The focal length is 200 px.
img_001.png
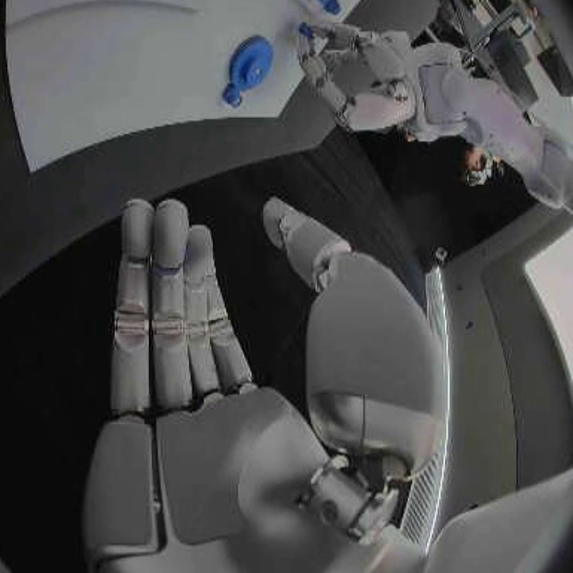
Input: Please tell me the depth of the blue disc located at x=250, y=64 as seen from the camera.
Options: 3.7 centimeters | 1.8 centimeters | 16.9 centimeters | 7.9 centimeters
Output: 16.9 centimeters
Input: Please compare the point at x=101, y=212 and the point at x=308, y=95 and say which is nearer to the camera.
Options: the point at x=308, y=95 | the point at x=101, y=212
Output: the point at x=101, y=212
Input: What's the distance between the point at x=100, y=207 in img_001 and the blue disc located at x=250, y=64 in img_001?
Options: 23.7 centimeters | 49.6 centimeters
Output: 23.7 centimeters
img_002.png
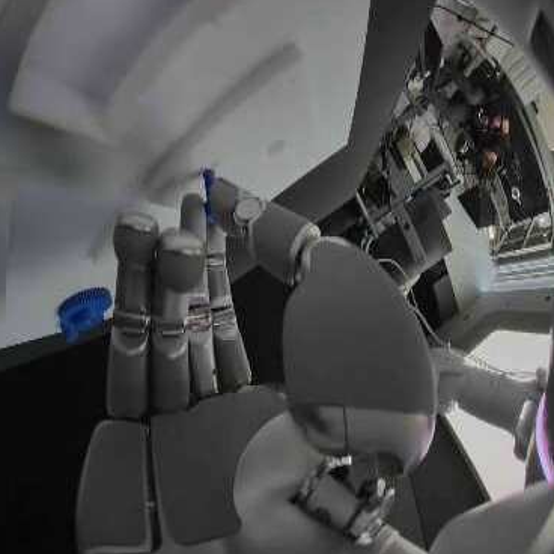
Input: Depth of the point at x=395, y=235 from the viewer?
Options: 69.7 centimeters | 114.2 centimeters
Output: 114.2 centimeters
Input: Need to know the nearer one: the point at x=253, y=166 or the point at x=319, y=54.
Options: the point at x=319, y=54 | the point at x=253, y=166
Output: the point at x=319, y=54
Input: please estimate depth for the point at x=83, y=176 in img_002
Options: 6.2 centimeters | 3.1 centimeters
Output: 6.2 centimeters
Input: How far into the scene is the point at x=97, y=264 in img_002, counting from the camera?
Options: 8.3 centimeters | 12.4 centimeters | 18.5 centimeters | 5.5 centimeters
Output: 12.4 centimeters
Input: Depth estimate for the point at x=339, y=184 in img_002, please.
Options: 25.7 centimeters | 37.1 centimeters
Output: 37.1 centimeters
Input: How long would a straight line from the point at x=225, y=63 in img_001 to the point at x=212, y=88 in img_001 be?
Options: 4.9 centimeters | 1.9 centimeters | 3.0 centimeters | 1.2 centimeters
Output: 3.0 centimeters
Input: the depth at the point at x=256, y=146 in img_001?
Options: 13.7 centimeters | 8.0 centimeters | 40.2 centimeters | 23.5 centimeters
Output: 40.2 centimeters
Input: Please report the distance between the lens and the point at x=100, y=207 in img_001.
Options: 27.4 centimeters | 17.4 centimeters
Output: 17.4 centimeters
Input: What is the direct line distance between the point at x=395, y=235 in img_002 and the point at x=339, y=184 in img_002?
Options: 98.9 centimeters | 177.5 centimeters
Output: 98.9 centimeters
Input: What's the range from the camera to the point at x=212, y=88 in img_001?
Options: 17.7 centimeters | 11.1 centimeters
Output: 17.7 centimeters
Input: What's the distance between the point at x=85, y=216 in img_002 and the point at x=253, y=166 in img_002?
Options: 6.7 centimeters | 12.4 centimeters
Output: 12.4 centimeters
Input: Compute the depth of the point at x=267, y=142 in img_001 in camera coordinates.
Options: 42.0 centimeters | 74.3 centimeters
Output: 42.0 centimeters
